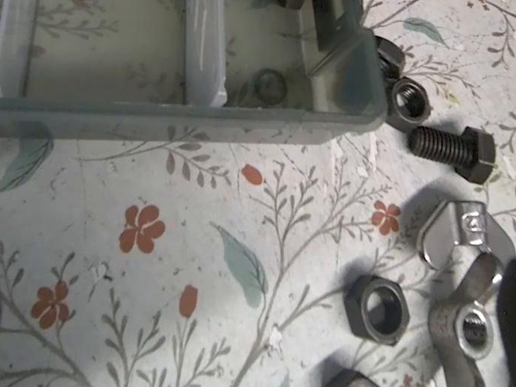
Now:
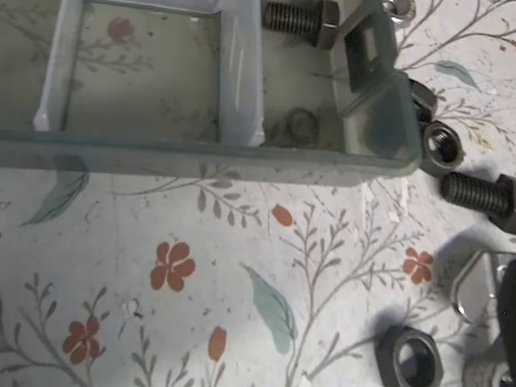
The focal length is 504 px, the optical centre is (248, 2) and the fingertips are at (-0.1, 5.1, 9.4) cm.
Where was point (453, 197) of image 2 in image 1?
[420, 151]
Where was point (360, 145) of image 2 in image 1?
[328, 103]
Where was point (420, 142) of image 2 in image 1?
[386, 98]
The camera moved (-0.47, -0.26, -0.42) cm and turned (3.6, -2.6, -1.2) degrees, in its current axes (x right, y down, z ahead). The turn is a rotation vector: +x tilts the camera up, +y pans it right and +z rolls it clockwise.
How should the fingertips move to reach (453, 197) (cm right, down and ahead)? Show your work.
Same point in image 1: (420, 151)
Lens distortion: small
Without the rotation = (420, 151) rotated by (-3.6, 2.6, 1.2) degrees = (446, 193)
Disparity in x = 446 - 453 = -7 px, too small to triangulate
Depth ~ 22.4 cm
Right of the camera ~ 9.1 cm
Down from the camera ~ 8.1 cm
Offset = (right, down, depth) - fingertips = (9.1, 8.1, 22.4) - (-0.1, 5.1, 9.4) = (9.2, 3.0, 13.0) cm
Between the fingers? no
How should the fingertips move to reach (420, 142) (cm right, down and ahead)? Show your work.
Same point in image 1: (386, 98)
Lens distortion: small
Without the rotation = (386, 98) rotated by (-3.6, 2.6, 1.2) degrees = (411, 136)
Disparity in x = 411 - 420 = -9 px, too small to triangulate
Depth ~ 23.3 cm
Right of the camera ~ 7.9 cm
Down from the camera ~ 6.0 cm
Offset = (right, down, depth) - fingertips = (7.9, 6.0, 23.3) - (-0.1, 5.1, 9.4) = (8.0, 0.9, 13.9) cm
Between the fingers? no
